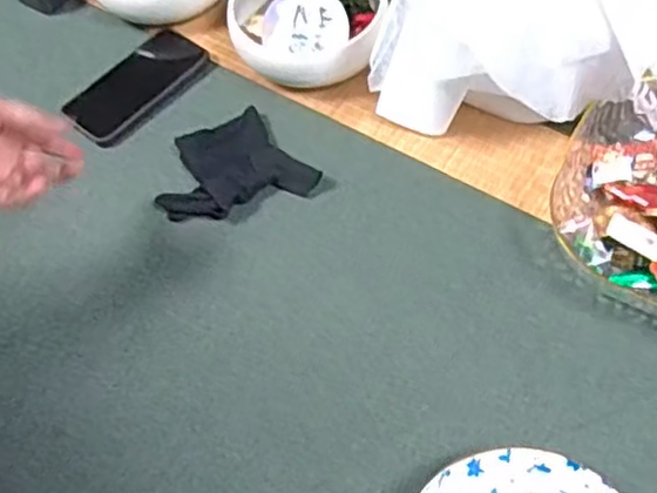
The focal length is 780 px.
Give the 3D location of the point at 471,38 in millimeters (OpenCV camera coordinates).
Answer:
(123, -176, 647)

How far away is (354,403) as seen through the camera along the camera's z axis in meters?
0.614

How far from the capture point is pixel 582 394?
59.5cm

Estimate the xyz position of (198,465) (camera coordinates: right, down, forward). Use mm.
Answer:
(-96, 167, 603)

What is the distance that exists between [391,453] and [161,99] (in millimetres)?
428

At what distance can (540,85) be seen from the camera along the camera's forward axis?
0.618 m

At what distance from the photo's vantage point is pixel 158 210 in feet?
2.375

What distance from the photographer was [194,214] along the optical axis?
28.04 inches

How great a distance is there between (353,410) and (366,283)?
4.54 inches

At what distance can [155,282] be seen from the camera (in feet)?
2.244

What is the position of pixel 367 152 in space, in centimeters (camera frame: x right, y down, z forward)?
(4.0, -9.1, 74.5)

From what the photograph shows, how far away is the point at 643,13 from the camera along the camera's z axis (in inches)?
24.09

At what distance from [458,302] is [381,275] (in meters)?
0.071

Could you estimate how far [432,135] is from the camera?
0.743m

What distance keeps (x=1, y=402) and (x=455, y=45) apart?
1.557ft

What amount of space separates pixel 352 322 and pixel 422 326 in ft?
0.195

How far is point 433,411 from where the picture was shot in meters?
0.603

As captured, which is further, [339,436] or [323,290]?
[323,290]

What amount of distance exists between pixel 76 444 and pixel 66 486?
0.033 metres

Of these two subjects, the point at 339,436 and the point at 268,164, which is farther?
the point at 268,164
